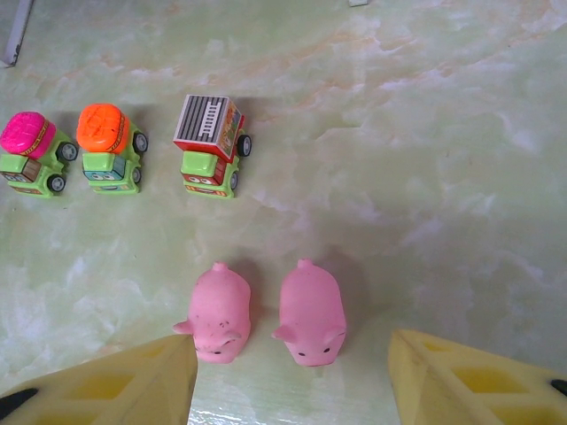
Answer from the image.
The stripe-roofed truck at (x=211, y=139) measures 4 cm across.
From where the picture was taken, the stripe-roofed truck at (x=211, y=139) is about 18 cm away.
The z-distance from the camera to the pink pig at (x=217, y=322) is 16 cm.
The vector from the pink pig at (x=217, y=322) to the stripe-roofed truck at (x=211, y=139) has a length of 9 cm.
